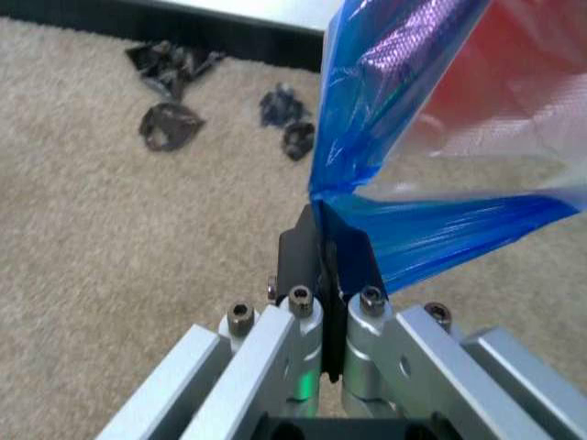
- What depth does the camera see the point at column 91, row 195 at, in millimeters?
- 314 millimeters
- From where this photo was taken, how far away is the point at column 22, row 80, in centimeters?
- 37.0 centimeters
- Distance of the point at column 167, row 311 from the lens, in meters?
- 0.273 meters
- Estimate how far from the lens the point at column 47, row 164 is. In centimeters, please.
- 32.3 centimeters
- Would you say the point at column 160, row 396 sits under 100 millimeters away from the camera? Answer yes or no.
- yes
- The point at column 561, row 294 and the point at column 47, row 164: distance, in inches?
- 23.7 inches
